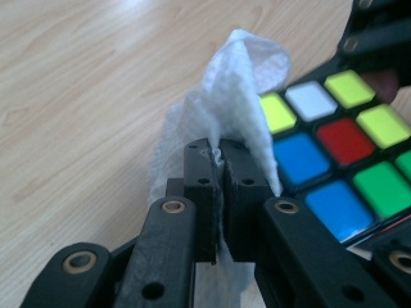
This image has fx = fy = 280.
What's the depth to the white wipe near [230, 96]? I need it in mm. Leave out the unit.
95
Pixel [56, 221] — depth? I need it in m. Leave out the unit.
0.163
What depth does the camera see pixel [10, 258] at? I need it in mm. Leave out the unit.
148
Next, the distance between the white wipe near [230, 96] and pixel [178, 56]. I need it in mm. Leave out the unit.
181
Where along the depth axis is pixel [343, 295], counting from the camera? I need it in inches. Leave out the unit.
1.8
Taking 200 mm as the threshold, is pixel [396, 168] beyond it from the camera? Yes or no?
no
